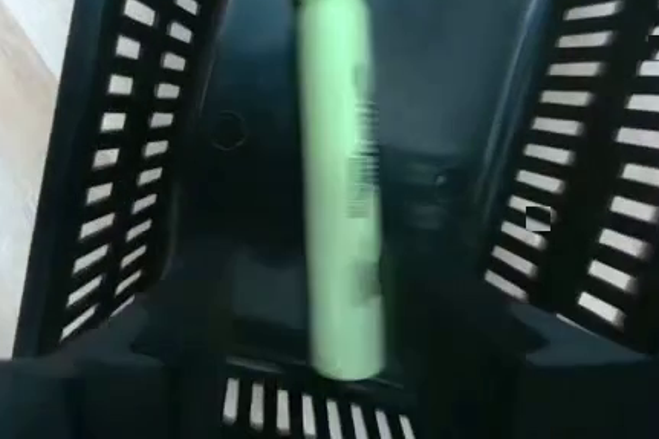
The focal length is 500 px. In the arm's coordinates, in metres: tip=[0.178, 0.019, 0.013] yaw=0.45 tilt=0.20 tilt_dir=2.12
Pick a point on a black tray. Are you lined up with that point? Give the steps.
Black tray: pixel (624, 196)
Where the gripper would land: (302, 225)
Gap right in the picture ≈ 0.064 m
Gap up in the picture ≈ 0.015 m
Picture right, in the arm's axes = (cos(yaw), sin(yaw)) = (cos(0.45), sin(0.45)) = (0.900, 0.435)
Picture up, in the arm's axes = (-sin(yaw), cos(yaw)) = (-0.435, 0.900)
Move = gap right · picture right + gap up · picture up = 0.064 · (0.900, 0.435) + 0.015 · (-0.435, 0.900) = (0.051, 0.041) m
Goal = tip + move = (0.178, 0.019) + (0.051, 0.041) = (0.229, 0.060) m
Length of the move = √(0.051² + 0.041²) = 0.065 m
Lined up (within 0.02 m)? 0.065 ≥ 0.02, so no
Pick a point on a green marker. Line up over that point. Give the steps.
Green marker: pixel (337, 149)
Where the gripper would land: (302, 225)
Gap right in the picture ≈ 0.008 m
Gap up in the picture ≈ 0.021 m
Picture right, in the arm's axes = (cos(yaw), sin(yaw)) = (cos(0.45), sin(0.45)) = (0.900, 0.435)
Picture up, in the arm's axes = (-sin(yaw), cos(yaw)) = (-0.435, 0.900)
Move = gap right · picture right + gap up · picture up = 0.008 · (0.900, 0.435) + 0.021 · (-0.435, 0.900) = (-0.002, 0.022) m
Goal = tip + move = (0.178, 0.019) + (-0.002, 0.022) = (0.176, 0.041) m
Length of the move = √((-0.002)² + 0.022²) = 0.022 m
Lined up before moving (within 0.02 m)? 0.022 ≥ 0.02, so no
